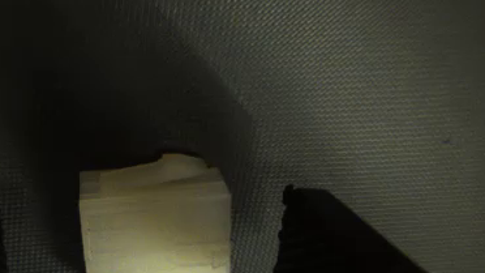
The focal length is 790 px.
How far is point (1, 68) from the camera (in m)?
0.14
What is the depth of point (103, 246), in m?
0.13
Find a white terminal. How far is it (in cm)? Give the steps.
Pixel: (157, 243)
Edges: (82, 247), (231, 232)
Apparent span = √((231 - 82)² + (247 - 232)²) = 150 px
Actual span ≈ 2.4 cm
Depth = focal length × actual span / apparent span = 790 × 2.4 / 150 = 12.6 cm
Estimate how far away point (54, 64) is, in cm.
13.8
